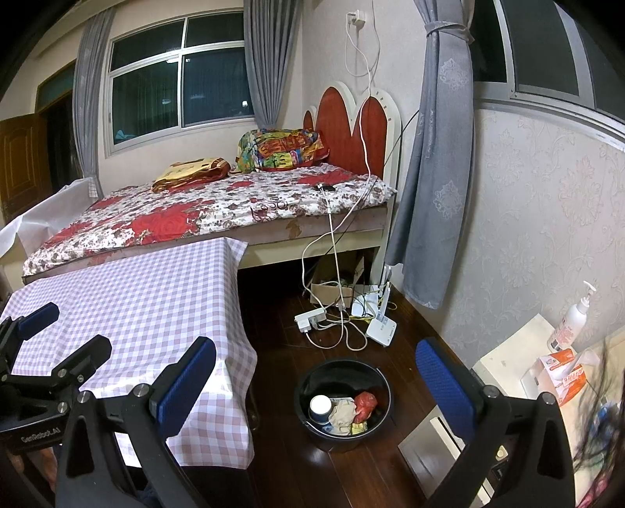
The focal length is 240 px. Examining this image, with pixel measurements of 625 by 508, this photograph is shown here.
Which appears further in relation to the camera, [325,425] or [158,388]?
[325,425]

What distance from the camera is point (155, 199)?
1064mm

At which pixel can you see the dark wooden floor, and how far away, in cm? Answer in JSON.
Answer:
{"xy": [281, 332], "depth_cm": 100.7}

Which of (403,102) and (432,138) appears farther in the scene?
(403,102)

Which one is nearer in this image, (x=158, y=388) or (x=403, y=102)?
(x=158, y=388)

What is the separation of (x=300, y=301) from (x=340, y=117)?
3.593 ft

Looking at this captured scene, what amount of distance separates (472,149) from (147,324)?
3.035 ft

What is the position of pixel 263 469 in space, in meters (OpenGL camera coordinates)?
(-0.154, -0.592, -0.520)

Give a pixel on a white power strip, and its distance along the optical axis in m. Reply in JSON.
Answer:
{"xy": [311, 319], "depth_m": 1.013}

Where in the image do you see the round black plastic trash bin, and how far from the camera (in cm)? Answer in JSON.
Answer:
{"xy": [344, 375], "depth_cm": 64.8}

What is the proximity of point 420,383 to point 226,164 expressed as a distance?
1.58 metres

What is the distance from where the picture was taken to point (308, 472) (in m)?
0.52

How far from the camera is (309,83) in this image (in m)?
1.67

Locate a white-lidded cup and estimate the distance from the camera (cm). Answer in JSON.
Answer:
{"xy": [320, 406], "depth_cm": 52.2}

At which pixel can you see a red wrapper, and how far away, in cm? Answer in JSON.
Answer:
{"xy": [365, 401], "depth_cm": 56.9}

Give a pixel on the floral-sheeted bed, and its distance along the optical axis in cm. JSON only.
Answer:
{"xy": [203, 211], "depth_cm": 80.4}

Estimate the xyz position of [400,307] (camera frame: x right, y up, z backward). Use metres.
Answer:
(0.414, -0.178, -1.100)

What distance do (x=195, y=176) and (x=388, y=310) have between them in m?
1.32

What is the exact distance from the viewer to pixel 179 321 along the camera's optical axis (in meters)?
0.45

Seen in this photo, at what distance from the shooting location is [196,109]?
1739 mm

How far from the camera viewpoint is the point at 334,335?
1000mm

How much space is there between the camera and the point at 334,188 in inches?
38.33

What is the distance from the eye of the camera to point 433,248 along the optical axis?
61.6 cm
